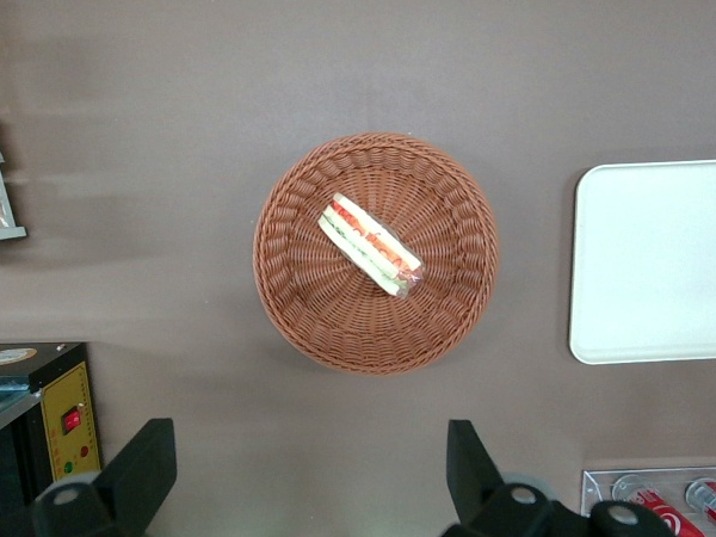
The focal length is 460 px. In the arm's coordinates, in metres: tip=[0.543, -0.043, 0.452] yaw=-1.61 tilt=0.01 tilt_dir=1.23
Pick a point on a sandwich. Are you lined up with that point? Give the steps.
Sandwich: pixel (371, 245)
Going straight down, the gripper lands at: (341, 263)
Error right in the image ≈ 0.036 m
Error up in the image ≈ 0.031 m
Image right, in the arm's axes = (cos(yaw), sin(yaw)) = (cos(-1.61), sin(-1.61)) = (-0.039, -0.999)
Image up, in the arm's axes = (-sin(yaw), cos(yaw)) = (0.999, -0.039)
Move = error right × image right + error up × image up = 0.036 × (-0.039, -0.999) + 0.031 × (0.999, -0.039) = (0.030, -0.037) m
Goal = tip + move = (0.543, -0.043) + (0.030, -0.037) = (0.573, -0.080) m
Distance to move = √(0.030² + (-0.037)²) = 0.048 m
Lined up (within 0.02 m)? 0.048 ≥ 0.02, so no
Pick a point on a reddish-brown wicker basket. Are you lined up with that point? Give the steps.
Reddish-brown wicker basket: pixel (286, 285)
Going straight down, the gripper lands at: (341, 263)
Error right in the image ≈ -0.069 m
Error up in the image ≈ -0.026 m
Image right, in the arm's axes = (cos(yaw), sin(yaw)) = (cos(-1.61), sin(-1.61)) = (-0.039, -0.999)
Image up, in the arm's axes = (-sin(yaw), cos(yaw)) = (0.999, -0.039)
Move = error right × image right + error up × image up = -0.069 × (-0.039, -0.999) + (-0.026) × (0.999, -0.039) = (-0.023, 0.070) m
Goal = tip + move = (0.543, -0.043) + (-0.023, 0.070) = (0.520, 0.027) m
Distance to move = √((-0.023)² + 0.070²) = 0.074 m
Lined up (within 0.02 m)? 0.074 ≥ 0.02, so no
